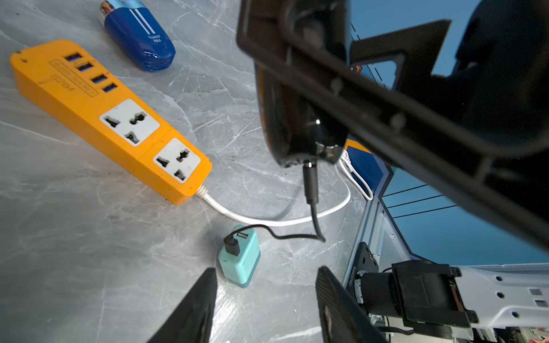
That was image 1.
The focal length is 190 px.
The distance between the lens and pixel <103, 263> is 15.3 centimetres.
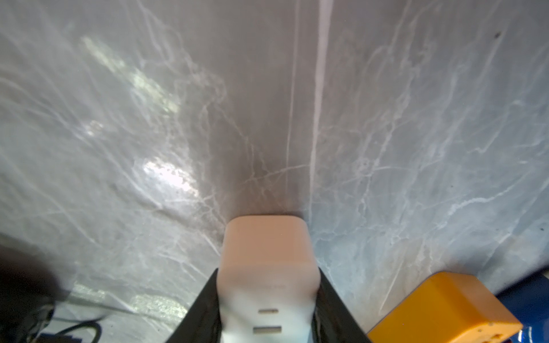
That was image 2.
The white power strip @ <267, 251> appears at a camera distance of 7.2 centimetres.
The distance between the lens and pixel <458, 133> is 8.3 centimetres.
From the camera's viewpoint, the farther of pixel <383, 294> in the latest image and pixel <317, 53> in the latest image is pixel <383, 294> in the latest image.
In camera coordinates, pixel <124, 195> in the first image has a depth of 17.7 centimetres.
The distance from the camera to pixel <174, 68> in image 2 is 5.9 centimetres.
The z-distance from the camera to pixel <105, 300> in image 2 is 10.8 centimetres.
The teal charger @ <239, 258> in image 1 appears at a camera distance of 19.4 centimetres.
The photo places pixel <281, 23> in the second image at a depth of 5.7 centimetres.
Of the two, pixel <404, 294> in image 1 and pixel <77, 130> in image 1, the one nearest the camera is pixel <77, 130> in image 1.
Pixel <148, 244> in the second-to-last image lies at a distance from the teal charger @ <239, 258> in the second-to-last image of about 8.4 centimetres.
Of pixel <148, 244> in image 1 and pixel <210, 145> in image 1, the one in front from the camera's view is pixel <148, 244> in image 1.
